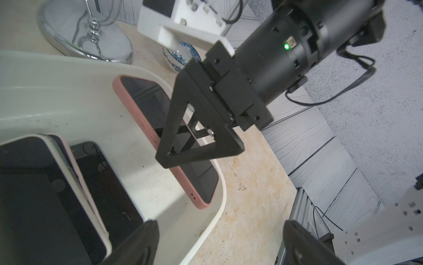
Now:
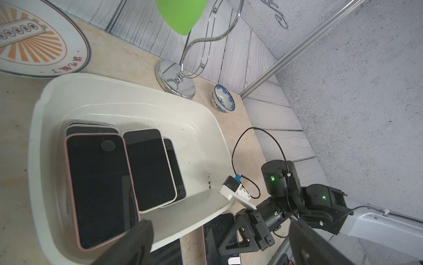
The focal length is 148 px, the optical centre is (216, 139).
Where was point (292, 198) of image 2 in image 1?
moved
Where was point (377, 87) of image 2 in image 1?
out of view
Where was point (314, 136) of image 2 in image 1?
[309, 78]
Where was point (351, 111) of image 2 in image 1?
hidden
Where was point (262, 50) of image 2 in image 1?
out of view
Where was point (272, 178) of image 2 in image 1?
moved
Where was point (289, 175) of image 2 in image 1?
moved
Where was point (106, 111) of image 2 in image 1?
out of view
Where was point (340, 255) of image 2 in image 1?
on the gripper
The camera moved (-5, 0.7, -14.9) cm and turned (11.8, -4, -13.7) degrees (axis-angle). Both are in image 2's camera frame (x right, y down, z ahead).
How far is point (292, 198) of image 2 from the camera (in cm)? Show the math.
In image 1: it moved, so can't triangulate
Depth ≈ 30.2 cm
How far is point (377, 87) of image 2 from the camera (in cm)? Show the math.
In image 1: out of view, so can't triangulate
Depth ≈ 55.1 cm
